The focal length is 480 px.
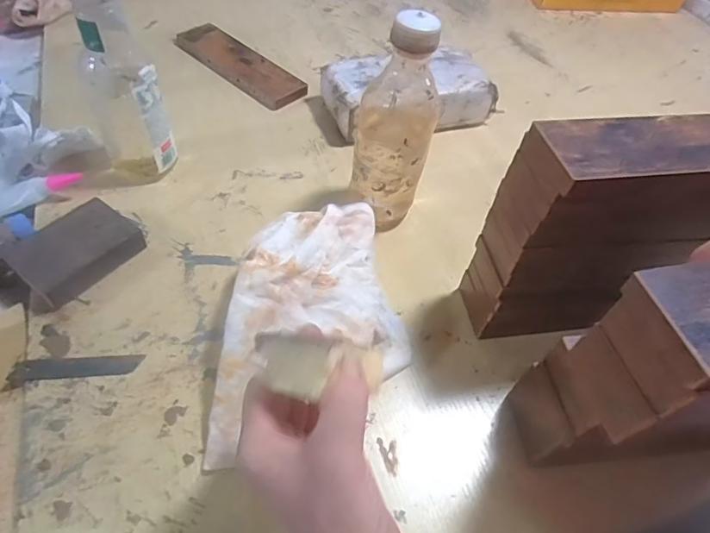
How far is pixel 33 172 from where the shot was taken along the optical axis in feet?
1.706

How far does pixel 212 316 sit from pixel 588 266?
322 millimetres

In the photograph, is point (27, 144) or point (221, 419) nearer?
point (221, 419)

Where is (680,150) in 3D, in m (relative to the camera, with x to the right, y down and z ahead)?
(0.218, -0.078, 0.321)

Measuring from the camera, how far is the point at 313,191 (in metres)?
0.551

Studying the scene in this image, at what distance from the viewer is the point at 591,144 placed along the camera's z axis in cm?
31.4

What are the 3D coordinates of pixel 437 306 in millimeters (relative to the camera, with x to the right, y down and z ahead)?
(80, 39, 466)

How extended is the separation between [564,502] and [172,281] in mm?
382

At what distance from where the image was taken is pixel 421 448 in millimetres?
383

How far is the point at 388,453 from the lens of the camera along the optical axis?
376 mm

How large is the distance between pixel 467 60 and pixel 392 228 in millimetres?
289

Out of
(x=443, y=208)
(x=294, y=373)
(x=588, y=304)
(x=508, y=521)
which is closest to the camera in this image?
(x=294, y=373)

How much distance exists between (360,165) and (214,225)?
16.6cm

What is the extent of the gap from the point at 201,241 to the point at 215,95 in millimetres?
259

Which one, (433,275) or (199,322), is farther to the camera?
(433,275)

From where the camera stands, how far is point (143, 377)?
39.4 cm

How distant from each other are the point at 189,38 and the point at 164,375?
527 mm

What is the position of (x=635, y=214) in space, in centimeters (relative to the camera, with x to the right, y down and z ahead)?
(19.8, -3.7, 33.8)

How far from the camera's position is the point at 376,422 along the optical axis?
0.390 m

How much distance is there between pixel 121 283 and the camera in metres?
0.448

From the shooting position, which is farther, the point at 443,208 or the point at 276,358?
the point at 443,208

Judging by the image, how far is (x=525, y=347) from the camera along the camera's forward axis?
44.5 cm

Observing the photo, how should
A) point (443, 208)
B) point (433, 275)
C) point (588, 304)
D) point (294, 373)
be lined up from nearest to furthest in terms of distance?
1. point (294, 373)
2. point (588, 304)
3. point (433, 275)
4. point (443, 208)
